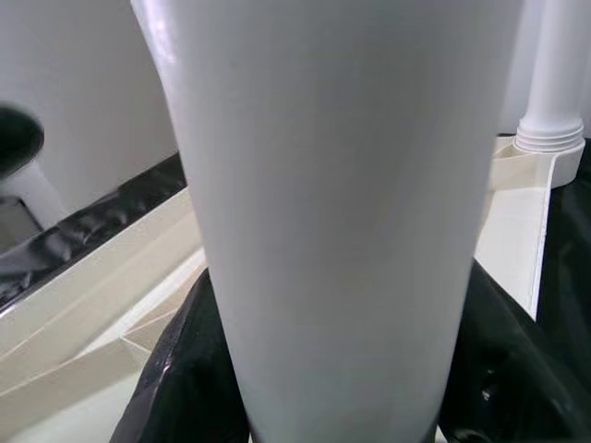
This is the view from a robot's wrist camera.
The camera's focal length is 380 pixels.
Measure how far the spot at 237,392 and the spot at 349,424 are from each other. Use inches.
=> 0.8 inches
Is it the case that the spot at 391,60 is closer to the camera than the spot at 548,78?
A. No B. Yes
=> B
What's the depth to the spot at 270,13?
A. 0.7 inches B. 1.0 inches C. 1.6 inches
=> C
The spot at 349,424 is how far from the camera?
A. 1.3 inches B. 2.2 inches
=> B
